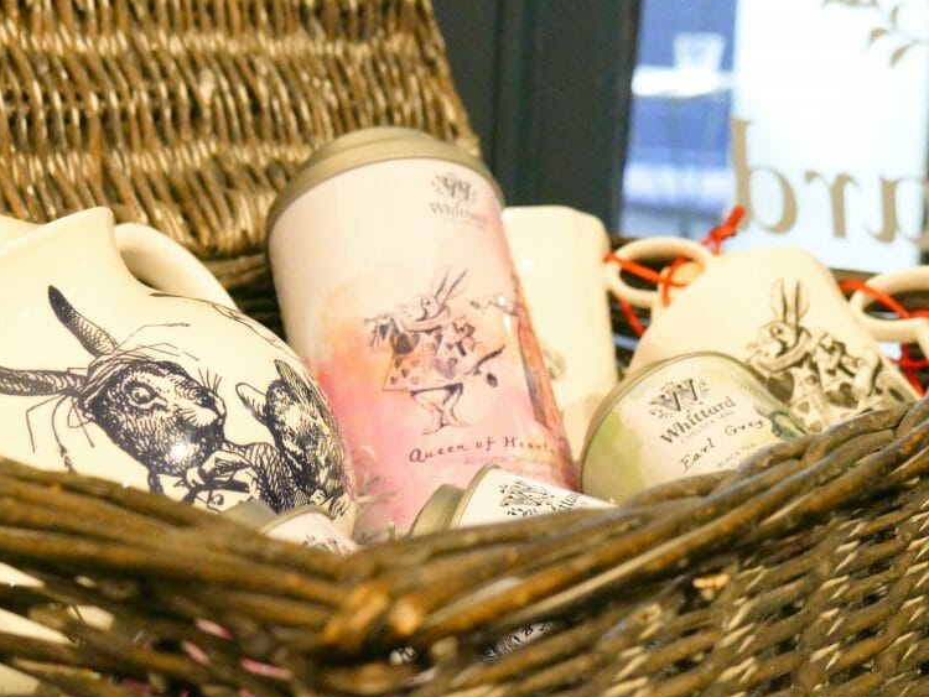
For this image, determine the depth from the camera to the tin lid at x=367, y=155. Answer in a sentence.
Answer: The range from the camera to the tin lid at x=367, y=155 is 29.7 in.
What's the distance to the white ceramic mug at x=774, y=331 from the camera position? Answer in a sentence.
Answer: Along the camera's viewing axis, the white ceramic mug at x=774, y=331 is 31.5 in out.
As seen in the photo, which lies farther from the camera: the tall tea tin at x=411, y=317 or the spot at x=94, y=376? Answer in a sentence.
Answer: Between the tall tea tin at x=411, y=317 and the spot at x=94, y=376, the more distant from the lens is the tall tea tin at x=411, y=317.
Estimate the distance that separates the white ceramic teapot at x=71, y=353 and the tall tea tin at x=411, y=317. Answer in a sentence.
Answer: The distance from the white ceramic teapot at x=71, y=353 to the tall tea tin at x=411, y=317 is 6.2 in.
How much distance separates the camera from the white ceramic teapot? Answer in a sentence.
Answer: Looking through the camera, the white ceramic teapot is about 24.5 in away.
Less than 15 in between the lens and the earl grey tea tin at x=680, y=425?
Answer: No.
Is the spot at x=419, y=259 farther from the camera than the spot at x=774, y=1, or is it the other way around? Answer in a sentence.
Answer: In terms of distance to the camera, between the spot at x=419, y=259 and the spot at x=774, y=1 the larger belongs to the spot at x=774, y=1.
